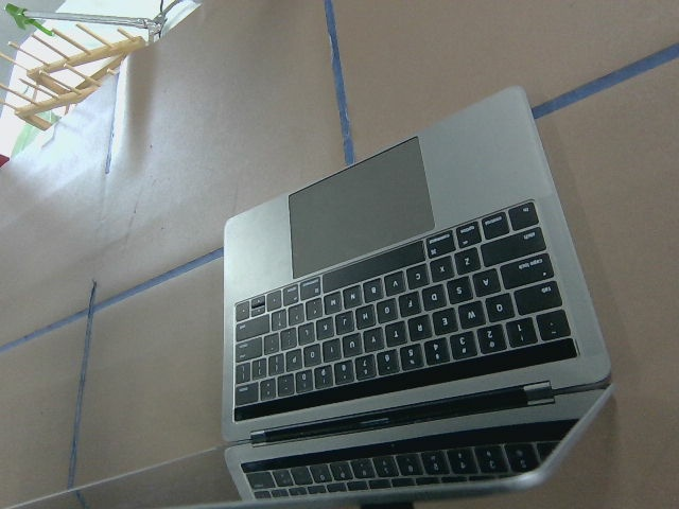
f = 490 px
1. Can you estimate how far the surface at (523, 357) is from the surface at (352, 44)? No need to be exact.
Estimated: 35 cm.
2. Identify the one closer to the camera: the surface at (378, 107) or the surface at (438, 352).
The surface at (438, 352), by the look of it.
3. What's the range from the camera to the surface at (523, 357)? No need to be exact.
30 cm.
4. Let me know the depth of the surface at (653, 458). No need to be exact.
That's 25 cm.
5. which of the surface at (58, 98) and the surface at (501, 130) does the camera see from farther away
I'd go with the surface at (58, 98).
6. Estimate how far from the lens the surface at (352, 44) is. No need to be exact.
I'd estimate 49 cm.
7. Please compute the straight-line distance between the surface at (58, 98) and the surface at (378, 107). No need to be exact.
Estimated: 85 cm.
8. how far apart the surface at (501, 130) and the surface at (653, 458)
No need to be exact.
Roughly 22 cm.
